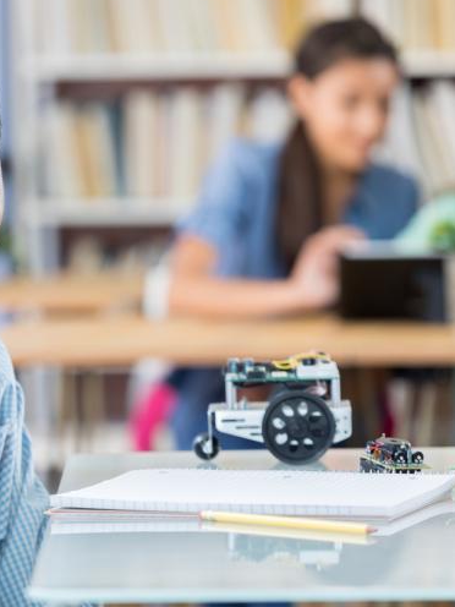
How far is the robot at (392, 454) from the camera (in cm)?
206.2
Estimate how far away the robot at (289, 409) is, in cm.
211.2
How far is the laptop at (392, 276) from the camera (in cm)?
369.3
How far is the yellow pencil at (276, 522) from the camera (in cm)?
184.0
